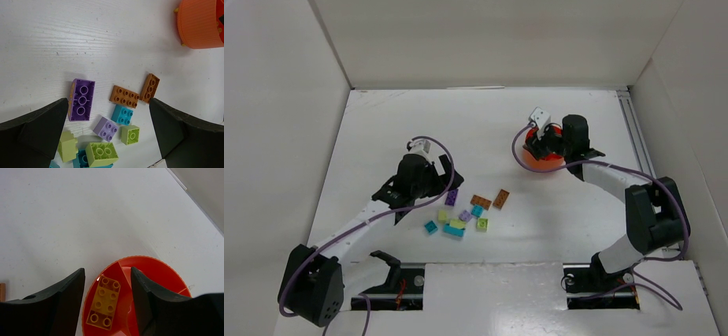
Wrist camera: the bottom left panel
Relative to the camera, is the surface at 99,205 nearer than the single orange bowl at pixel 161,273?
No.

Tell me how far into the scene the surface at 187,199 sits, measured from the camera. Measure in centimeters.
36.9 cm.

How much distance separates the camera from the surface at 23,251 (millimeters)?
241 mm.

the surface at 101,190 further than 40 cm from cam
No.

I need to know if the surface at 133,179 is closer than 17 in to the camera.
Yes.

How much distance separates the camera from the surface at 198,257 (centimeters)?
32.6 cm.

